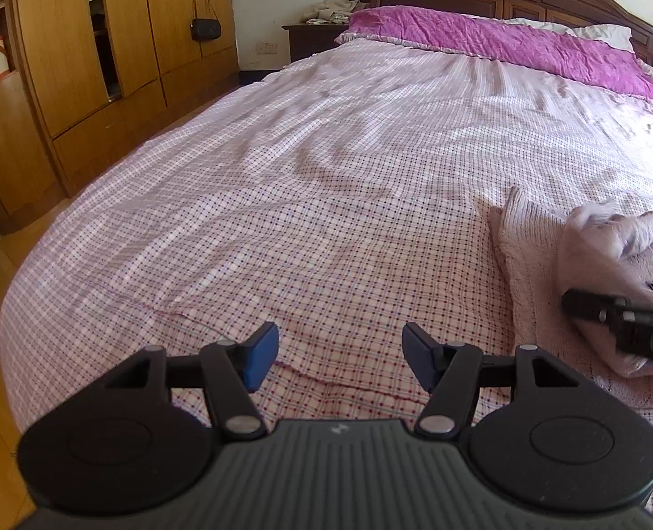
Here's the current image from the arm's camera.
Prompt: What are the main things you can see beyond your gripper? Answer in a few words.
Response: Bed, pink knitted garment, wooden wardrobe, small black bag

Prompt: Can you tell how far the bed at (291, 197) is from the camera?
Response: Approximately 13.9 inches

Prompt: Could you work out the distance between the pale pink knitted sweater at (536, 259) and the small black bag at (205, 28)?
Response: Approximately 90.6 inches

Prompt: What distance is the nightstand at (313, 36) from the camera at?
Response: Approximately 59.1 inches

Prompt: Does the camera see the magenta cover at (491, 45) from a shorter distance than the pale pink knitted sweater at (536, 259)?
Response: No

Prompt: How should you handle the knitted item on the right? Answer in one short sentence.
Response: Pinch a fold of the fabric gently and lift slowly so the knit doesn't snag or stretch.

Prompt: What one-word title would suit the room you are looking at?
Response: Bedroom

